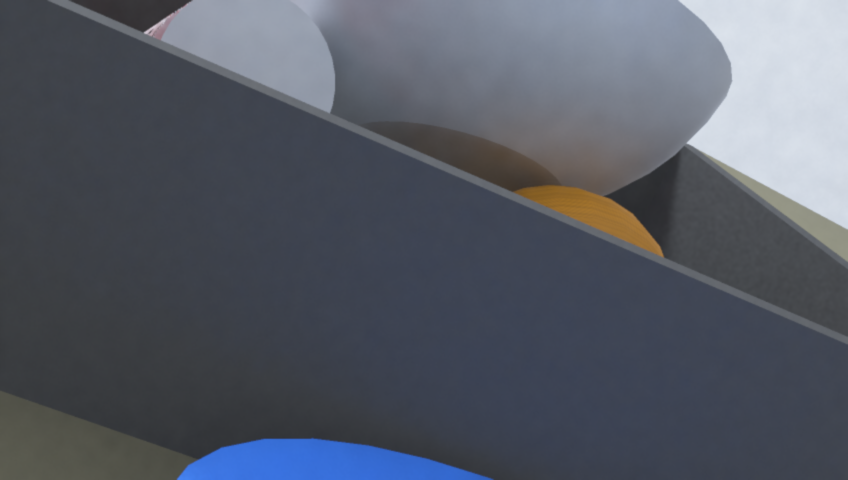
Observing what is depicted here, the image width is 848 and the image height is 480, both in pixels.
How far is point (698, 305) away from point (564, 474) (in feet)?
0.15

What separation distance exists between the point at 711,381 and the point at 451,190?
76 millimetres

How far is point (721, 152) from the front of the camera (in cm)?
327.5

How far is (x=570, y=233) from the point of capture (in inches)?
15.28

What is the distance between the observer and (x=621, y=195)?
0.67 m

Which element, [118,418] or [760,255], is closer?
[118,418]

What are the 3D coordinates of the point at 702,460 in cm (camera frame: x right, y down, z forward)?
(6.1, 4.9, 41.4)

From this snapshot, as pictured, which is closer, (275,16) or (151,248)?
(151,248)

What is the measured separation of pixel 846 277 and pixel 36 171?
27.4cm

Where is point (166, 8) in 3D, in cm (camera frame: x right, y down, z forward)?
(-8.3, -7.5, 60.6)

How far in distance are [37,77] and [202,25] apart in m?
0.12

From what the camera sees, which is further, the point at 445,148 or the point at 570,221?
the point at 445,148

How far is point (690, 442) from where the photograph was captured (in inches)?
16.22

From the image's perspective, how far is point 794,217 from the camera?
4.561 feet

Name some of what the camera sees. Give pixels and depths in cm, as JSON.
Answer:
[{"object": "bowl", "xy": [527, 83], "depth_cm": 47.7}]

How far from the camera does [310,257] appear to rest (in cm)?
37.6

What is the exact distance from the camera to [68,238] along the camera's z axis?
0.36 m

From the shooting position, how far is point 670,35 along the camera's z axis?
48.2cm
